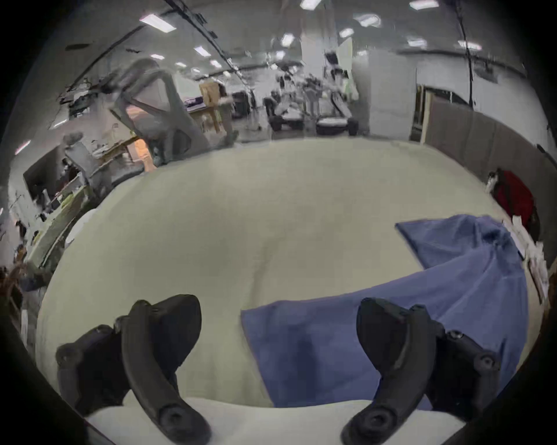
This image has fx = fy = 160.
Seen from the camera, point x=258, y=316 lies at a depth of 145 millimeters.
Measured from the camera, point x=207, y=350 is 118 millimeters away.
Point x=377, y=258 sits 180 millimeters from the camera.
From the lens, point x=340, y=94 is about 1973 millimeters away.
